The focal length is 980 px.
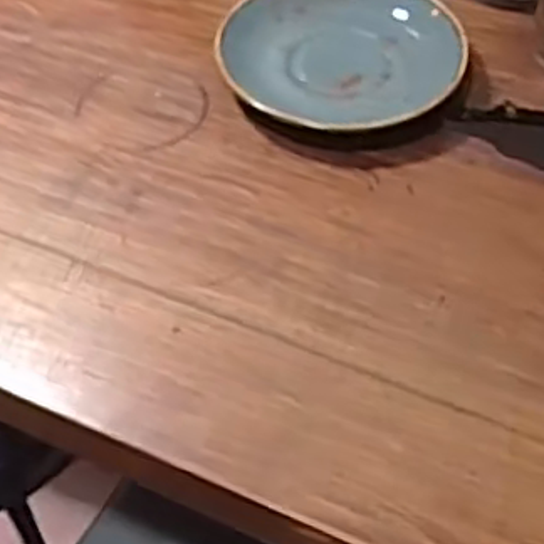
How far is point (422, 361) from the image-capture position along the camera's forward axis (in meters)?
0.451

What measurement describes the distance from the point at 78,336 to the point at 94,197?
0.087 metres

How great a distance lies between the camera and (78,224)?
19.75 inches

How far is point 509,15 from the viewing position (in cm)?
60.6

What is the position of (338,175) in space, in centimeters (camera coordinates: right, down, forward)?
(3.6, -5.2, 53.0)

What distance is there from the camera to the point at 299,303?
473mm

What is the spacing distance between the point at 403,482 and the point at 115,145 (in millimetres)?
246

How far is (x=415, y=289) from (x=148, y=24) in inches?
10.29

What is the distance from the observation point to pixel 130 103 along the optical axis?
56.5cm

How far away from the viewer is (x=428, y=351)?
45.4 cm

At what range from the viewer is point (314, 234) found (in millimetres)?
503

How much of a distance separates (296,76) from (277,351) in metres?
0.190

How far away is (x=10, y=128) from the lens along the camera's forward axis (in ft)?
1.801

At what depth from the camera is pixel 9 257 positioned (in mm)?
490

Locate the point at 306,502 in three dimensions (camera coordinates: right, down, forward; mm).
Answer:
(14, 96, 416)

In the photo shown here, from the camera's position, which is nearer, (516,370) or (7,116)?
(516,370)

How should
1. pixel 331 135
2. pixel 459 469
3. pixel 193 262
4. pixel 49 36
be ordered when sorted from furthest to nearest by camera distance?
1. pixel 49 36
2. pixel 331 135
3. pixel 193 262
4. pixel 459 469

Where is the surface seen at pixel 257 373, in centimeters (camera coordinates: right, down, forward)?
(-0.7, 4.6, 45.2)

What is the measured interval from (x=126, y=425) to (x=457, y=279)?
0.566 feet

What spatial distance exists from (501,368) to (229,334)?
12.5cm

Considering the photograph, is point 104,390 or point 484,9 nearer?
point 104,390

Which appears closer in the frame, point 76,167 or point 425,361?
point 425,361

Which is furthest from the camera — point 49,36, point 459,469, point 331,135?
point 49,36
